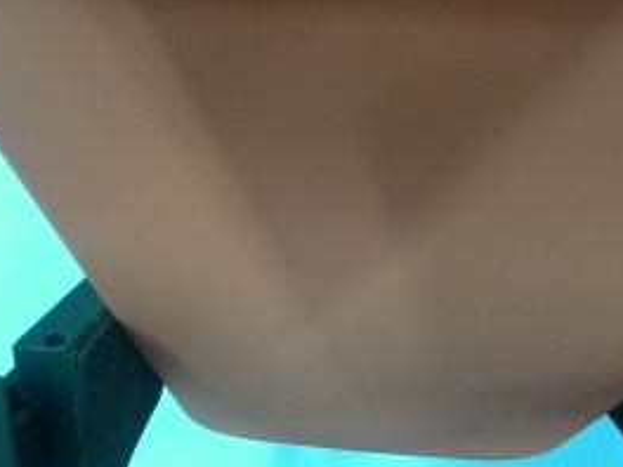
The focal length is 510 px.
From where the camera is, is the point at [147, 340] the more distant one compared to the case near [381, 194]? yep
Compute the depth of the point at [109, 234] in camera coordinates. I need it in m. The depth is 0.057 metres.
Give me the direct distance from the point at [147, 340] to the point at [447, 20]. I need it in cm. It comes to 6.4 centimetres.
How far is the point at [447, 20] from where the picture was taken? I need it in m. That's 0.033 metres.
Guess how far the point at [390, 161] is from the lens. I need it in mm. 43 millimetres or so.
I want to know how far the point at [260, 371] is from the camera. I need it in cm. Looks like 8.1 centimetres.
